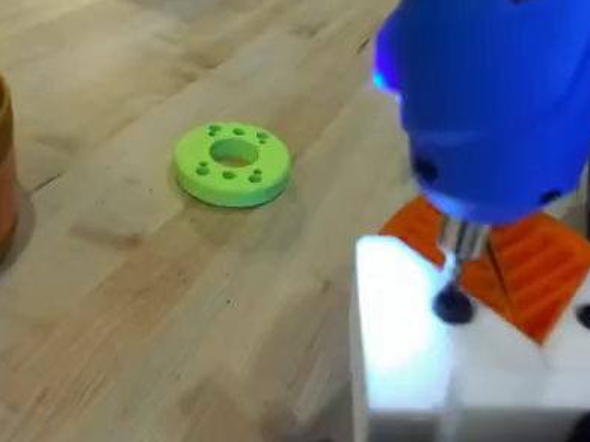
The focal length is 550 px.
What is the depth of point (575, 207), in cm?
49.1
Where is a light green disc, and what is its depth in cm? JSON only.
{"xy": [233, 160], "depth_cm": 43.9}
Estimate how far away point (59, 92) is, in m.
0.480
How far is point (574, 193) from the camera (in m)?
0.510
